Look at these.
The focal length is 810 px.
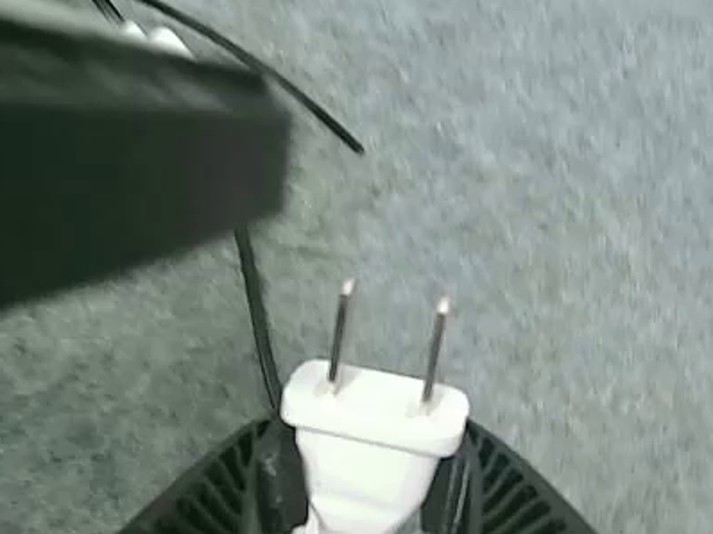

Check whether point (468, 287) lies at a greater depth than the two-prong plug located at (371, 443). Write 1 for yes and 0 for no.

1

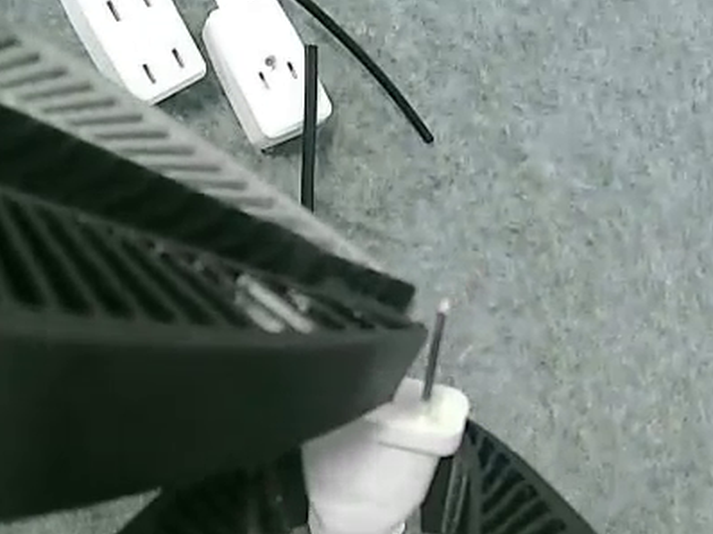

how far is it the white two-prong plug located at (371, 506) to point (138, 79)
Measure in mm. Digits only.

191

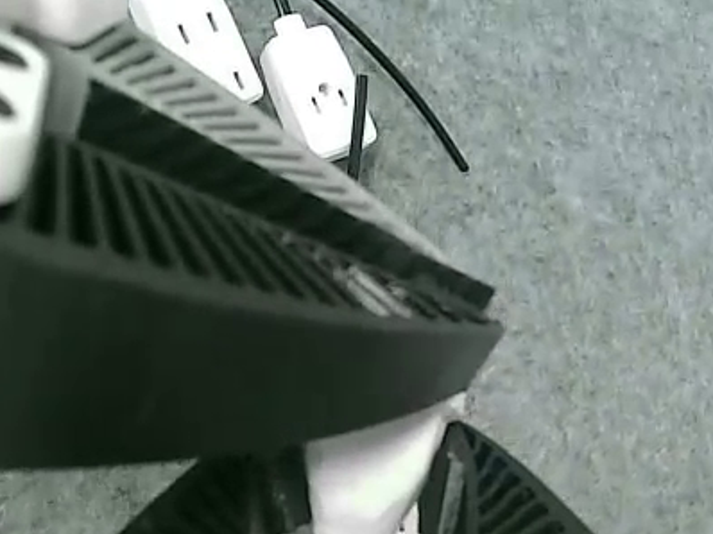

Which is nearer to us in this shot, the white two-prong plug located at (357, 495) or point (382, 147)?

white two-prong plug located at (357, 495)

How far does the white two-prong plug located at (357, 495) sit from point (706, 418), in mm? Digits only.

326

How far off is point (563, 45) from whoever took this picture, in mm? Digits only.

408

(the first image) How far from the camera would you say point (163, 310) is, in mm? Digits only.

297

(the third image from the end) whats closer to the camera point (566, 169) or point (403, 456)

point (403, 456)

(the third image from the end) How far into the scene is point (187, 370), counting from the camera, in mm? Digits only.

294

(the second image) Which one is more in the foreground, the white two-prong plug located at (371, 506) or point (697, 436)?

white two-prong plug located at (371, 506)

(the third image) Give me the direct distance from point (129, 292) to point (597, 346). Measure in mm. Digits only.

341

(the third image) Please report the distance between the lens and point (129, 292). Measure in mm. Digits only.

67

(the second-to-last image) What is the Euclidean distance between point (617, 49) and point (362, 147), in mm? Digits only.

148

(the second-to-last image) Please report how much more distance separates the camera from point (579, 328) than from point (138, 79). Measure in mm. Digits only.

86

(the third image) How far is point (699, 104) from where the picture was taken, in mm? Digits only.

435

